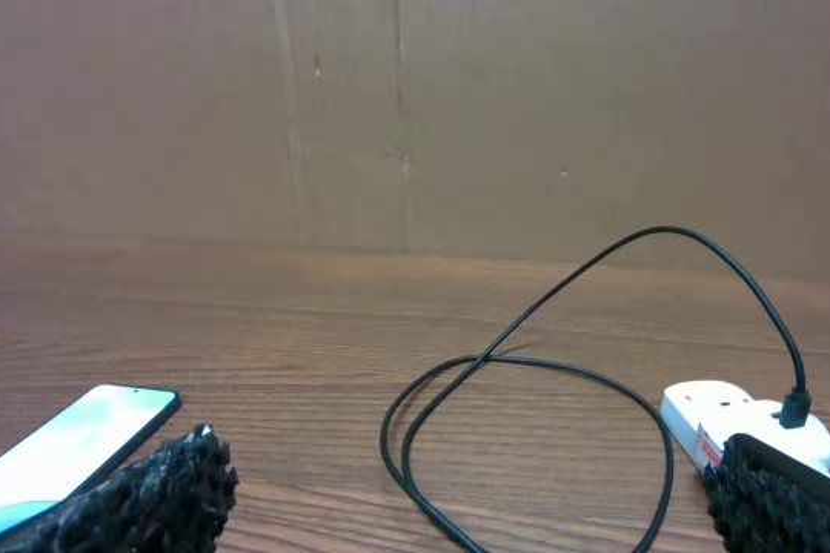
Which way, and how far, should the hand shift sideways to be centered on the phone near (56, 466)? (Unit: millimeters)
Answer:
left 271mm
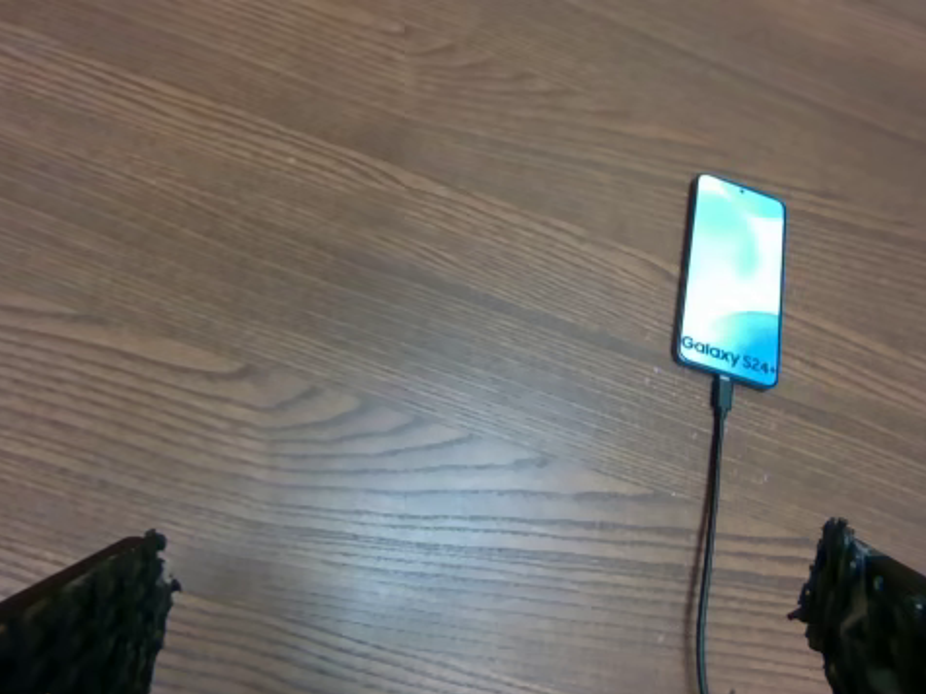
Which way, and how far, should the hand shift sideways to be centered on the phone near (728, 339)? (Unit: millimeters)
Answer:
right 176mm
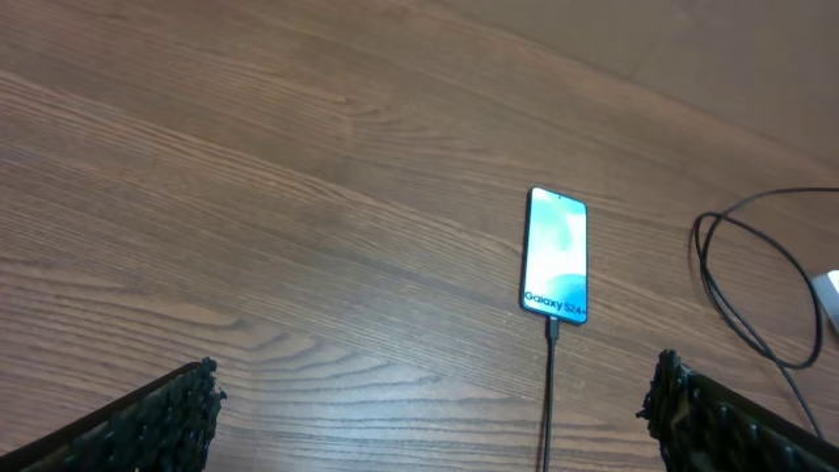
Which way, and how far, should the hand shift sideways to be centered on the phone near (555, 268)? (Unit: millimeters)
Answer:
right 147mm
